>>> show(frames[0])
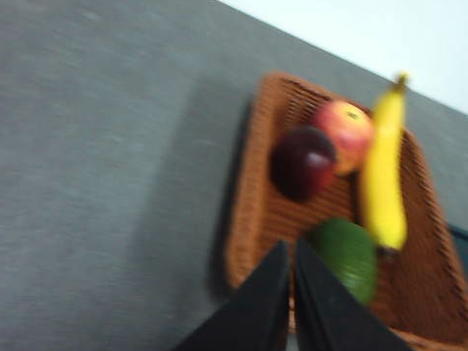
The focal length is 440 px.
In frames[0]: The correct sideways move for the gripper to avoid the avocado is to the left.
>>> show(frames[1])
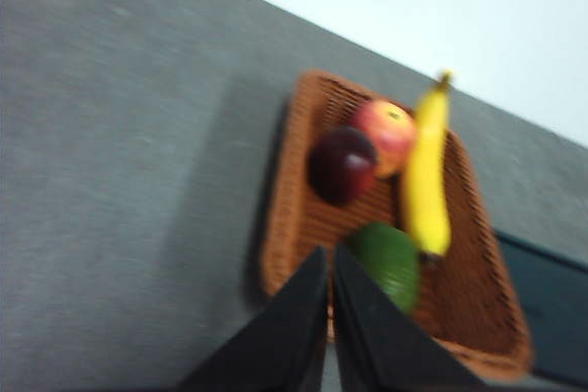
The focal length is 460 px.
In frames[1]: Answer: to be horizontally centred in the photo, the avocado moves left.
